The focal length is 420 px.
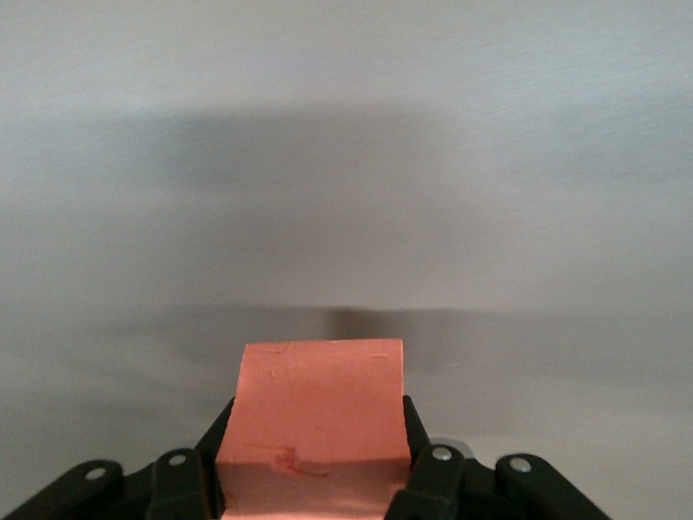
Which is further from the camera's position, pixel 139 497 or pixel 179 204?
pixel 179 204

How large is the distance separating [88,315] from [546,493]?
23.1cm

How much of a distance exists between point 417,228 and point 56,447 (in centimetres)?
26.3

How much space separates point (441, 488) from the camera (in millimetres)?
97

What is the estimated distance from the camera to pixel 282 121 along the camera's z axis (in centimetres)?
18.5

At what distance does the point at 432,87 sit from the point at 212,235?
0.123m

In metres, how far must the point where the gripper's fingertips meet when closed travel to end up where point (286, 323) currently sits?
0.063

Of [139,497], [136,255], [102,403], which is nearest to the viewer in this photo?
[139,497]

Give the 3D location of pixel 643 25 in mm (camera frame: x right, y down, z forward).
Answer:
(112, -90, 159)

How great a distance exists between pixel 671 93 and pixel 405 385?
0.569ft

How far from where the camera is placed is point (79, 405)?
0.247 metres

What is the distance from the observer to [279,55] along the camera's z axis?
0.580ft

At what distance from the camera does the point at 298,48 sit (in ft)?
0.574

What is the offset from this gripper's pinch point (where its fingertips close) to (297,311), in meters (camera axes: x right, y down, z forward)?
(-0.016, -0.034, 0.050)

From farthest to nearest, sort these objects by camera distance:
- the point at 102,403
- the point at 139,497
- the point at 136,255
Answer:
1. the point at 102,403
2. the point at 136,255
3. the point at 139,497

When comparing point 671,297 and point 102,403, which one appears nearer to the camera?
point 671,297

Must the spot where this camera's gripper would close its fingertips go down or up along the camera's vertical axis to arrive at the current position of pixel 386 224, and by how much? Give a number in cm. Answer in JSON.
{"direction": "up", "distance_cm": 7.7}

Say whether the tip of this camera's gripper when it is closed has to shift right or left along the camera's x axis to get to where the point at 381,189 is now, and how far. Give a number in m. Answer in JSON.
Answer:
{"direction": "right", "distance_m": 0.025}

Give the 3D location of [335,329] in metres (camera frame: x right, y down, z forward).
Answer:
(-0.007, 0.035, 0.214)

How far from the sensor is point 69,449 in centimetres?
26.1

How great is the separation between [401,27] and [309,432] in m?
0.156

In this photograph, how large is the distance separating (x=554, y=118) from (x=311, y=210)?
0.366ft

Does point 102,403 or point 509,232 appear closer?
point 509,232

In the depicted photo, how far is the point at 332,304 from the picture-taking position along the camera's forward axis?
8.29 inches

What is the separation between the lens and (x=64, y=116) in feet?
0.638

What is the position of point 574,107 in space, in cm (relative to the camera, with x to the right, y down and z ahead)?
(9.2, -6.3, 17.0)

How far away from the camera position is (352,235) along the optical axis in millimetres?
198
